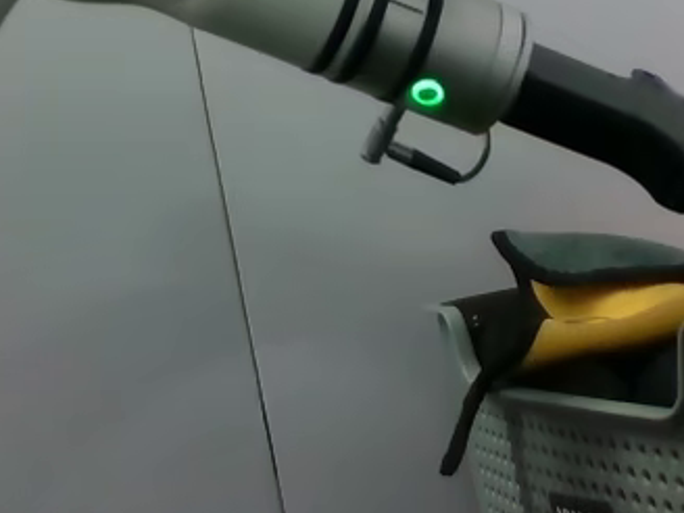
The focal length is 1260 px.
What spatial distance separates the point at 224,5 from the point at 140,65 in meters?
0.257

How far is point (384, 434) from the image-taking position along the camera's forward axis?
78.0 cm

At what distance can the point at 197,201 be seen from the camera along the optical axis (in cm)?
74.7

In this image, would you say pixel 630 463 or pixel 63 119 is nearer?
pixel 630 463

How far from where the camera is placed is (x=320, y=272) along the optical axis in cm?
77.0

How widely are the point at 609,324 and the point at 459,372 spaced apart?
0.116 metres

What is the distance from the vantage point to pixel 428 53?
50.7 cm

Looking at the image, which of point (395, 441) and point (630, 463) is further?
point (395, 441)

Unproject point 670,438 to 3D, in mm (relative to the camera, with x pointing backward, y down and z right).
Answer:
(-477, 66, 119)

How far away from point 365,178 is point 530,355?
0.234 m

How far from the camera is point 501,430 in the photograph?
2.041 ft

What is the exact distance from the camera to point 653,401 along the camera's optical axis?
0.488 meters

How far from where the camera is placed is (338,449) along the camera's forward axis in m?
0.773

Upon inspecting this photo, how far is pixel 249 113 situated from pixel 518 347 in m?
0.253

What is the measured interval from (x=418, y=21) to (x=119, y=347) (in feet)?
1.048

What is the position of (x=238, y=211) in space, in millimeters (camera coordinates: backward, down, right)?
(-755, -27, -62)

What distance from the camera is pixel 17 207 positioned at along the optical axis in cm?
71.9

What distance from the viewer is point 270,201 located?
2.495ft

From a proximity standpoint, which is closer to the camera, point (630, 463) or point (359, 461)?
point (630, 463)

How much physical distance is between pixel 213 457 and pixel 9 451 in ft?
0.388

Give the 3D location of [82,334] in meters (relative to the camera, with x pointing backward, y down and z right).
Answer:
(-0.730, 0.046, -0.151)
